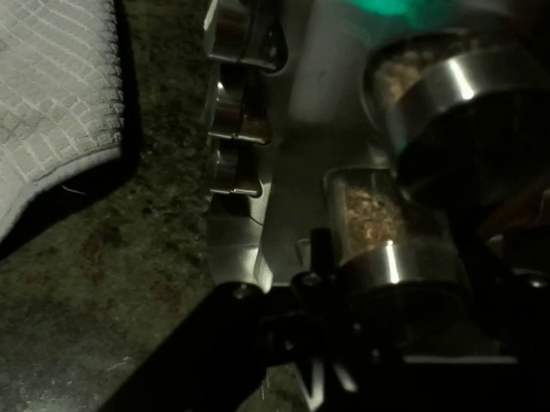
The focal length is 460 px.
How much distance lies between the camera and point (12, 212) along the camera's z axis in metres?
0.322

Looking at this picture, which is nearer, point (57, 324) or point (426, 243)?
point (426, 243)

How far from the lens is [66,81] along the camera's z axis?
0.378m

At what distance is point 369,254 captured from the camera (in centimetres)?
13.2

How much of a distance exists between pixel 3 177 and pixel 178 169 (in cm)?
12.4

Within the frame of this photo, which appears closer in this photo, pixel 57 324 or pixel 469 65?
pixel 469 65

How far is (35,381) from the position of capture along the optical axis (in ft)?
0.962

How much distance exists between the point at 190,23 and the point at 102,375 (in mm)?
347

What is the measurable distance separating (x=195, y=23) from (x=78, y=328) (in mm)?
322

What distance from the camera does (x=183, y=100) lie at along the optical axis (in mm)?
424

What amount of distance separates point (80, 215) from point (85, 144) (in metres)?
0.054

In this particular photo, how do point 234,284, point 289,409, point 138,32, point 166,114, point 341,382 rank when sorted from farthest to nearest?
point 138,32
point 166,114
point 289,409
point 234,284
point 341,382

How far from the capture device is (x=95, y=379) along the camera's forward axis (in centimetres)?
29.7

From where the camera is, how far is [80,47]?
40.1cm

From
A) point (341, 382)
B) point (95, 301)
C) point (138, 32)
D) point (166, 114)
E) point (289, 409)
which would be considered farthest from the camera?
point (138, 32)

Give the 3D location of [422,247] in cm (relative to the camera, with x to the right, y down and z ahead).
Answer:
(4.3, 1.2, 13.0)

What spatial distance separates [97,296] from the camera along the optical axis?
32.4 cm

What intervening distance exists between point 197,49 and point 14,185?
0.218 m

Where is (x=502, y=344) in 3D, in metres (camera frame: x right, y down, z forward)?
(0.060, 0.037, 0.116)

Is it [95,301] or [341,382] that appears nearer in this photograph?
[341,382]

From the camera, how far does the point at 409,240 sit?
13.1 centimetres

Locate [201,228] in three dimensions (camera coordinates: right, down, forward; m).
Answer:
(-0.056, 0.017, 0.359)

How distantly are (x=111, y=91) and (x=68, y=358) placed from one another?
19.9 centimetres
